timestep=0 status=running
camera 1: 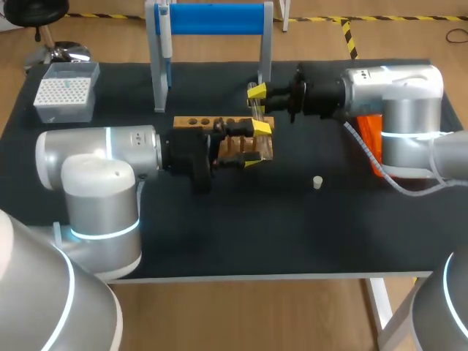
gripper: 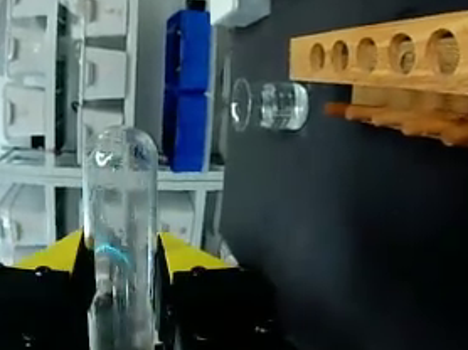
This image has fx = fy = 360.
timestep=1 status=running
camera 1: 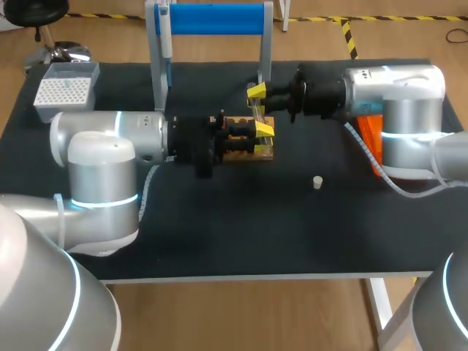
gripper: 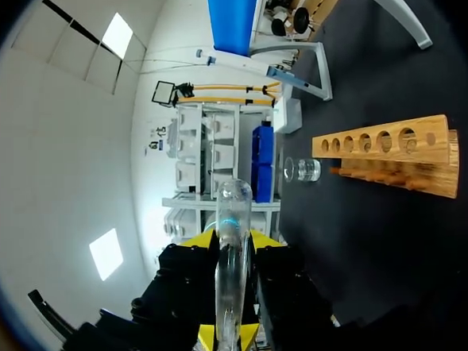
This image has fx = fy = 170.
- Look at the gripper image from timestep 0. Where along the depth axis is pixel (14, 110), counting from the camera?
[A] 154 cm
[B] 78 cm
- A
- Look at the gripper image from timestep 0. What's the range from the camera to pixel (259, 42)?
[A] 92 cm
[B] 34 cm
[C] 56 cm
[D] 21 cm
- C
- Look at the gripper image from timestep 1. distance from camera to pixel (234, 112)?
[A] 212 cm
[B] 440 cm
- A
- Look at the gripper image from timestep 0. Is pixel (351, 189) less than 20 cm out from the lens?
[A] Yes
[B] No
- B
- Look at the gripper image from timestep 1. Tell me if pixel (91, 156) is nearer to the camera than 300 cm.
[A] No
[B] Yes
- B
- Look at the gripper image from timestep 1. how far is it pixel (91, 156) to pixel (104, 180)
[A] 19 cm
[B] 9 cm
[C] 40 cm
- C
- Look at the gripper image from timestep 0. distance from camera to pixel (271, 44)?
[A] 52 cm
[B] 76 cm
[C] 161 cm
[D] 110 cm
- A
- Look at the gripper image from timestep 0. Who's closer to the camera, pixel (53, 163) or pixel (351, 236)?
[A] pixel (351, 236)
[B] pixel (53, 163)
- A
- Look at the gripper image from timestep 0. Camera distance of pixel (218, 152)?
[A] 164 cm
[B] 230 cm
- B
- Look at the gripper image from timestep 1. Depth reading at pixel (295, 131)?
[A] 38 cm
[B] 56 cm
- B
